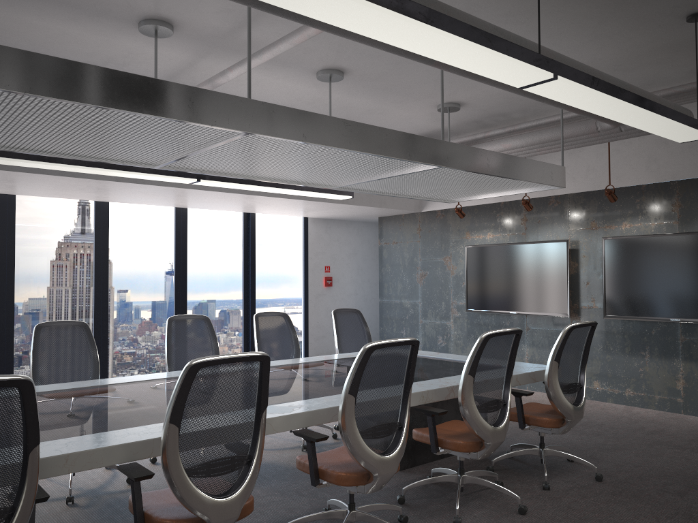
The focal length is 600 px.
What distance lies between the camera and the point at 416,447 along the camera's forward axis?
4.74 metres

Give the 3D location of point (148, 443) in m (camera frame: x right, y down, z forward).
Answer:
(-0.91, 0.82, 2.73)

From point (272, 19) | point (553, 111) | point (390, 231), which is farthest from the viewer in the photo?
point (390, 231)

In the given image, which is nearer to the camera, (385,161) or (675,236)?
(385,161)

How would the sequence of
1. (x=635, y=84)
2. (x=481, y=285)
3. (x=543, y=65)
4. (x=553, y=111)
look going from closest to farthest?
(x=543, y=65), (x=635, y=84), (x=553, y=111), (x=481, y=285)

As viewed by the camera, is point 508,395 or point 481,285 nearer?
point 508,395

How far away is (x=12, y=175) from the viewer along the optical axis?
6.07 m

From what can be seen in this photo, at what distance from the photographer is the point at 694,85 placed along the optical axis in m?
5.26

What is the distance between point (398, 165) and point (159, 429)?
8.26 feet

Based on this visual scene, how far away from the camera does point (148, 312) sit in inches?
341

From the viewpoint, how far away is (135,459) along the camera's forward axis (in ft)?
8.84

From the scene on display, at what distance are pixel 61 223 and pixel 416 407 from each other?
6.03 m

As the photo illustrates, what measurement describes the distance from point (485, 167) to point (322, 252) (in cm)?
608

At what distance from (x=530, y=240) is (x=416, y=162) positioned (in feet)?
13.9

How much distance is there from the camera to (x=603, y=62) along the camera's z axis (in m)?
5.27

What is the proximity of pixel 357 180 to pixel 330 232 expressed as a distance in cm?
559

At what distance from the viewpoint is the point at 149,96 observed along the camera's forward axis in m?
3.02

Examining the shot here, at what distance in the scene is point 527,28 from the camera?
453cm

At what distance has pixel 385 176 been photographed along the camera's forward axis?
16.0 feet

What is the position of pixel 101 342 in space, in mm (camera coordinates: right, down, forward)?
(-3365, 1109, 8231)

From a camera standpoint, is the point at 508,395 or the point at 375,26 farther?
the point at 508,395

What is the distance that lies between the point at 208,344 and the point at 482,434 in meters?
2.70

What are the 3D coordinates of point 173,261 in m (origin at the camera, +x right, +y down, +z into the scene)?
(-2.59, -0.01, 8.93)
